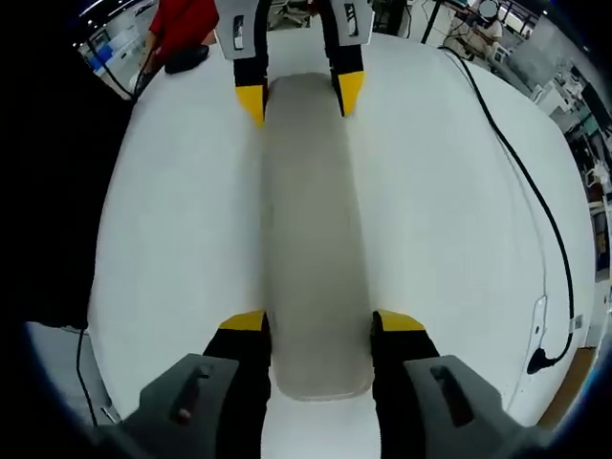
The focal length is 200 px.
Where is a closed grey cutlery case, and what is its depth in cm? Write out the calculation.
Pixel: (314, 229)
Edges: (264, 242), (360, 232)
Apparent span = √((360 − 264)² + (242 − 232)²) = 97 px
Actual span ≈ 4.9 cm
Distance = focal length × actual span / apparent span = 200 × 4.9 / 97 = 10.1 cm
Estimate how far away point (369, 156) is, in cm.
14.9
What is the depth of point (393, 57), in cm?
19.6
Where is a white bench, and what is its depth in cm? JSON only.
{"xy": [172, 210], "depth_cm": 13.7}
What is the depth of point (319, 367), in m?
0.082
